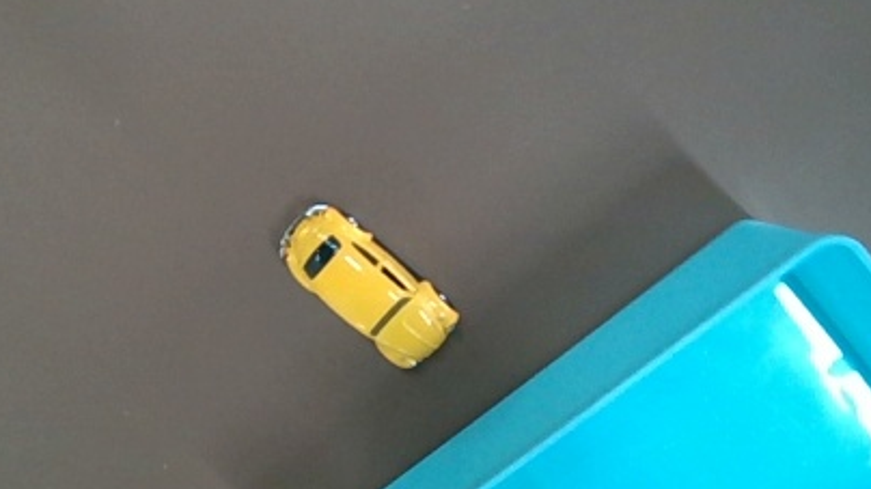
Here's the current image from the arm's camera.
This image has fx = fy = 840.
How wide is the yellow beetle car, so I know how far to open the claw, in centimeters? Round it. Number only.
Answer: 4
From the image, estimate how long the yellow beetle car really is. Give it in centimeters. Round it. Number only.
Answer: 11
